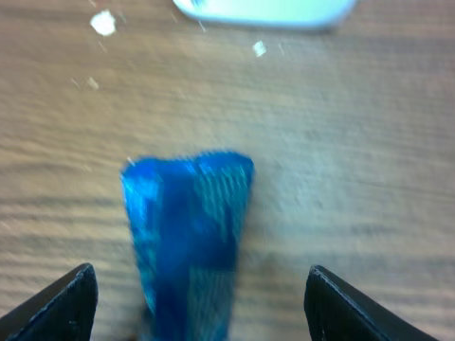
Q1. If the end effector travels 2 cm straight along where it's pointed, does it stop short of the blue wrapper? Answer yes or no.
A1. yes

